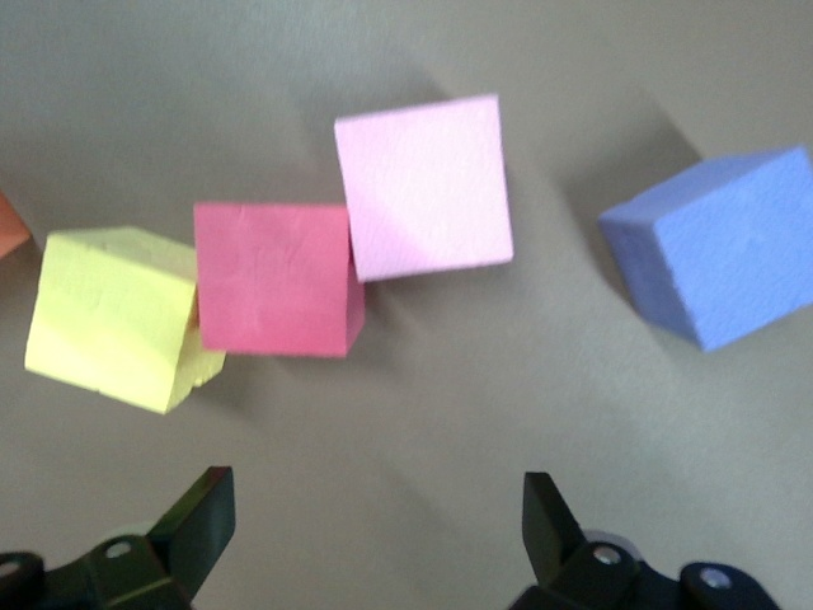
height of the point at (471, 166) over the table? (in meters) 0.060
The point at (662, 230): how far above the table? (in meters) 0.059
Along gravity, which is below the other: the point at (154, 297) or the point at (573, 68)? point at (573, 68)
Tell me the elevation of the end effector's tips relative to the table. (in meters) 0.102
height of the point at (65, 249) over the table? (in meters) 0.058
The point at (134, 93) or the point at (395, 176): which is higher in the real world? point at (395, 176)
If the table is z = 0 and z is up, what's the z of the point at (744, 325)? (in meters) 0.060
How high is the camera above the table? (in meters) 0.249
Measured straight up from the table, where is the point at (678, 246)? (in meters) 0.060
